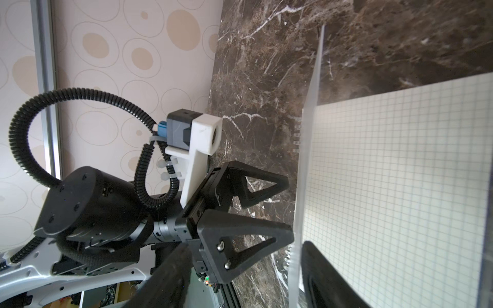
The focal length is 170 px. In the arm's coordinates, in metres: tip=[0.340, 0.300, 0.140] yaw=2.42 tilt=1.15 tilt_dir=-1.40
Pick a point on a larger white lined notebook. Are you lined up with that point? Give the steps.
Larger white lined notebook: pixel (396, 204)
Where the gripper would land if lowered vertically: (367, 224)
Gap right in the picture ≈ 0.022 m
Gap up in the picture ≈ 0.018 m
Picture right, in the arm's axes = (cos(yaw), sin(yaw)) = (cos(2.42), sin(2.42)) = (-0.751, 0.661)
Picture up, in the arm's axes = (-sin(yaw), cos(yaw)) = (-0.661, -0.751)
Move = gap right * picture right + gap up * picture up = 0.022 * (-0.751, 0.661) + 0.018 * (-0.661, -0.751) = (-0.028, 0.001) m
New position = tip + move = (0.340, 0.300) + (-0.028, 0.001) = (0.312, 0.301) m
Length of the move = sqrt((-0.028)^2 + 0.001^2) = 0.028 m
Lined up (within 0.02 m)? 0.028 >= 0.02, so no
